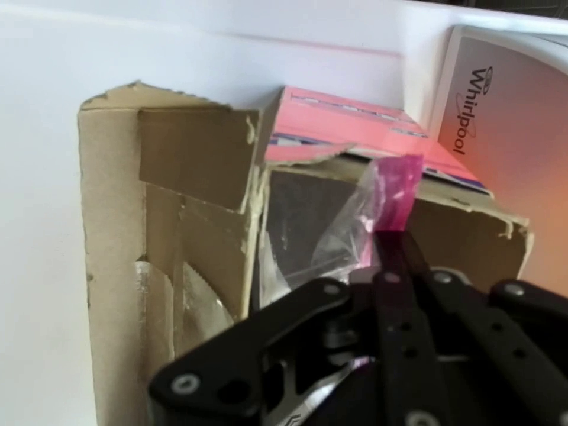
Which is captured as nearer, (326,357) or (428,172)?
(326,357)

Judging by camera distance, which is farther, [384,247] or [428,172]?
[428,172]

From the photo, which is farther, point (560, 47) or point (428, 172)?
point (560, 47)

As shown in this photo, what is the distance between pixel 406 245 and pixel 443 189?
3.3 centimetres

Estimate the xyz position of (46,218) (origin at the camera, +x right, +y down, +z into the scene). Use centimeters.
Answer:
(-20.9, 0.5, 39.8)

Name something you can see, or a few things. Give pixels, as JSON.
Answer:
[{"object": "clear plastic bag", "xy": [399, 189]}]

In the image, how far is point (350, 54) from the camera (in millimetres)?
333

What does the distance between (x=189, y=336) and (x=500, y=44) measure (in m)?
0.260

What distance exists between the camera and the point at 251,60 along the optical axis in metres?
0.338

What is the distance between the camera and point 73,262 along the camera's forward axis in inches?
16.35

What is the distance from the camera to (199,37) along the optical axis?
0.332 metres

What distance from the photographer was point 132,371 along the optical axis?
0.280 m

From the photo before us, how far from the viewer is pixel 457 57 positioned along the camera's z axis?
314 mm

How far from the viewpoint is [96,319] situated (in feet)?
0.834

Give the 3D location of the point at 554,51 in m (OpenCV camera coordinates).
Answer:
(0.161, -0.096, 0.250)

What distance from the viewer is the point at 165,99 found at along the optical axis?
6.80 inches

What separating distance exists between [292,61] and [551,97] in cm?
18.2
